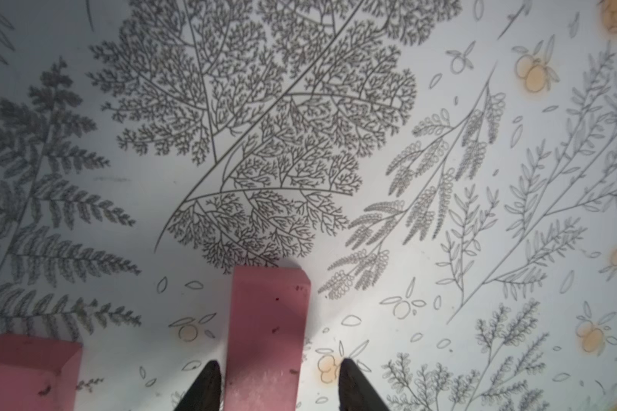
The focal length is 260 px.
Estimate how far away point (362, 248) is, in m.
0.11
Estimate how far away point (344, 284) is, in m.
0.11
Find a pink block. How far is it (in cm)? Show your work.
Pixel: (271, 292)
Endpoints: (227, 348), (301, 354)
Apparent size = sqrt((301 - 227)^2 + (354 - 348)^2) = 74 px
Actual size: about 2.6 cm
Distance from the camera = focal length * actual size / apparent size = 260 * 2.6 / 74 = 9.1 cm
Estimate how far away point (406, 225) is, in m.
0.11
